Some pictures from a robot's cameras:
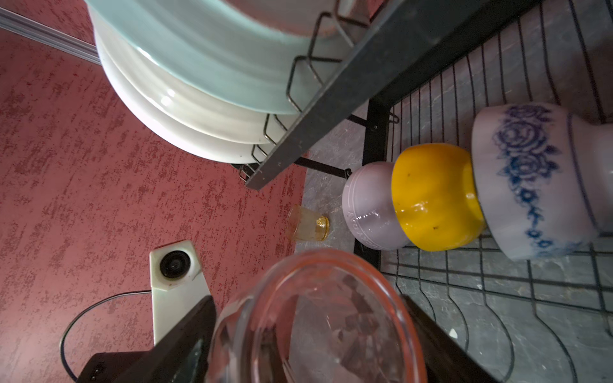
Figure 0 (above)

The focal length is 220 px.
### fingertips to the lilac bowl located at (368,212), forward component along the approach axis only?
The forward distance from the fingertips along the gripper's axis to the lilac bowl located at (368,212) is 15.2 cm.

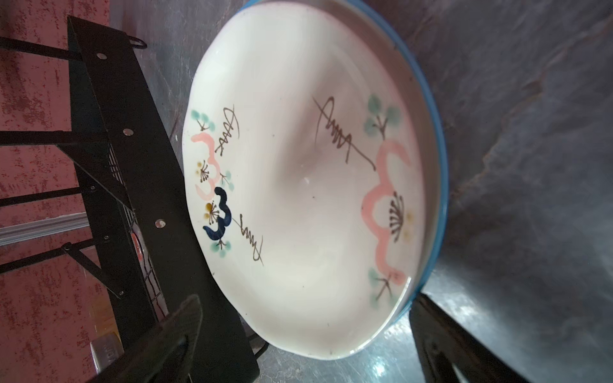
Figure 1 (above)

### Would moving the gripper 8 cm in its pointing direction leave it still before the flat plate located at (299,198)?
no

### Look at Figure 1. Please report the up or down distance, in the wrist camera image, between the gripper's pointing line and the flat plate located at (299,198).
According to the wrist camera, the flat plate located at (299,198) sits relative to the claw's center line at 1.9 cm up.

